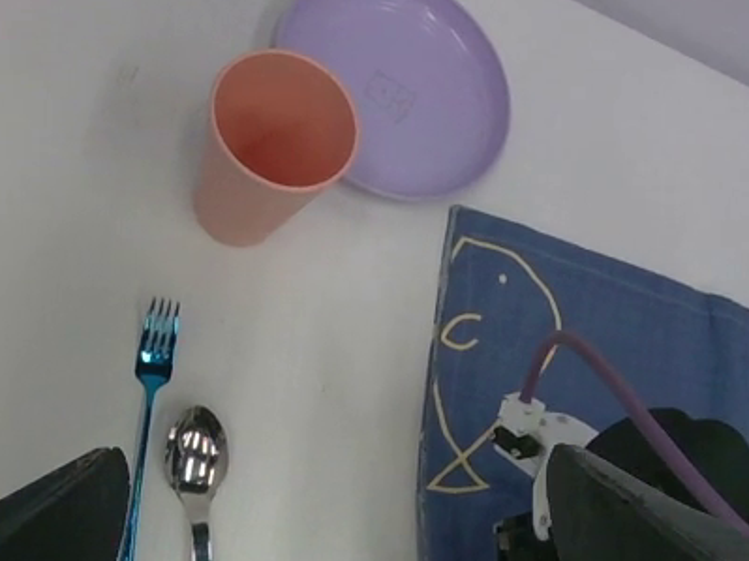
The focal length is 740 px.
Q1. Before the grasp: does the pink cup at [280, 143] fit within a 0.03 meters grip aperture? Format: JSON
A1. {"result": false}

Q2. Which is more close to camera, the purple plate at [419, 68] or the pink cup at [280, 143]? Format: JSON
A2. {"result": "pink cup"}

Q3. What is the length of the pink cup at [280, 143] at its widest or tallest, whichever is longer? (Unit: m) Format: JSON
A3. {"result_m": 0.117}

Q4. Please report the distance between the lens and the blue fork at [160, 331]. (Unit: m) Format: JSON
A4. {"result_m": 0.487}

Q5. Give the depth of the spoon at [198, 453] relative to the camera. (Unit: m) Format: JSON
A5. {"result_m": 0.466}

